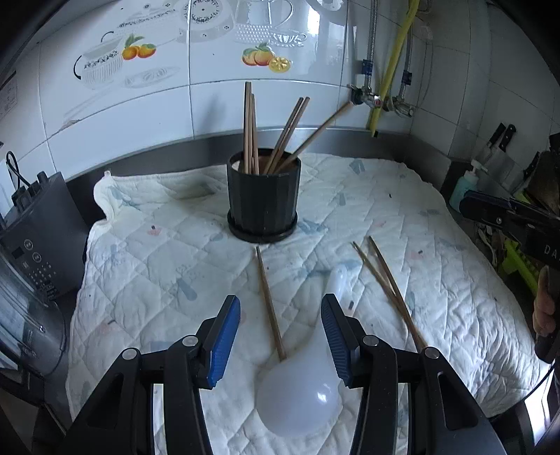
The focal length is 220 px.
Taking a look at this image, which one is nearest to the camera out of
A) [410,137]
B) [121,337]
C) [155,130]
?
[121,337]

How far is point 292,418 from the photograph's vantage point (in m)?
0.150

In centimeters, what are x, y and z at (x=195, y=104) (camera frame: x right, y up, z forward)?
(-15.7, 25.6, 31.3)

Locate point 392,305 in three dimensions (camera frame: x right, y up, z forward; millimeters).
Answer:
(145, -81, 243)

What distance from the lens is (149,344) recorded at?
0.616 ft

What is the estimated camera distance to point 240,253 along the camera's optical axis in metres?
0.296

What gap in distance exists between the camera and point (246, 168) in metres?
0.302

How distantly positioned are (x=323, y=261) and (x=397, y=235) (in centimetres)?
16.1

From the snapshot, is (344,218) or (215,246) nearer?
(215,246)

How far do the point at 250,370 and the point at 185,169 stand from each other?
0.360 meters

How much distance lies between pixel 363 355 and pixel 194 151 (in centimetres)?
40.6

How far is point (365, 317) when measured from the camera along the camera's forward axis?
0.760 feet

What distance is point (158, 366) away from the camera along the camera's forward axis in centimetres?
6.2

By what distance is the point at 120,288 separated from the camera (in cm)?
23.3

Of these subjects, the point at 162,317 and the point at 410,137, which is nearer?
the point at 162,317

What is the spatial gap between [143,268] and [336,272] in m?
0.270

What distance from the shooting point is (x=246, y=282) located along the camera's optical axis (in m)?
0.261

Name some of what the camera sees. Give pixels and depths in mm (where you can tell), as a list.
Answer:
- single chopstick [270, 302]: 241 mm
- white plastic spoon [300, 389]: 172 mm
- black ribbed holder [263, 199]: 269 mm
- black appliance [38, 238]
